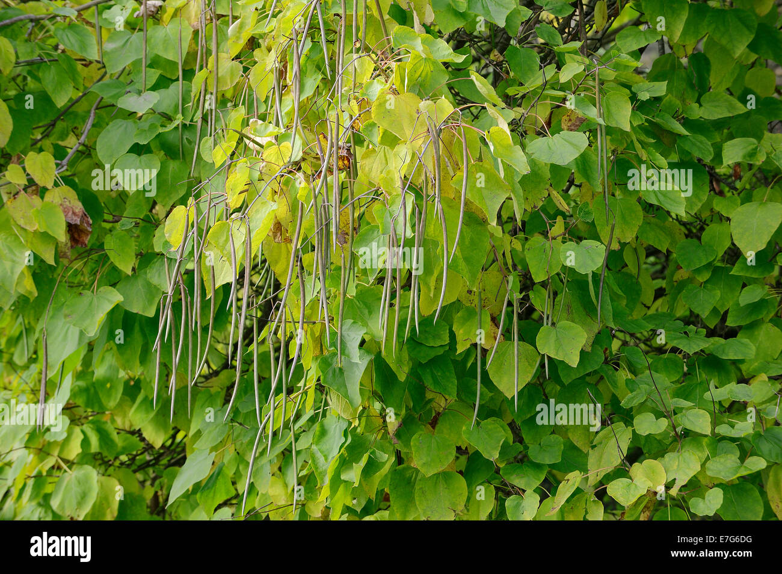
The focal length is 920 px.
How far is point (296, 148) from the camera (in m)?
1.779
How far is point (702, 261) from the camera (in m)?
2.321
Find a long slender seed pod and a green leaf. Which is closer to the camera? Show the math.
Long slender seed pod: pixel (243, 313), depth ≈ 166.0 cm
Green leaf: pixel (558, 148), depth ≈ 183.9 cm
Compare the depths: 166.0 < 183.9
Closer: long slender seed pod
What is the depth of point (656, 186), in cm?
203.2
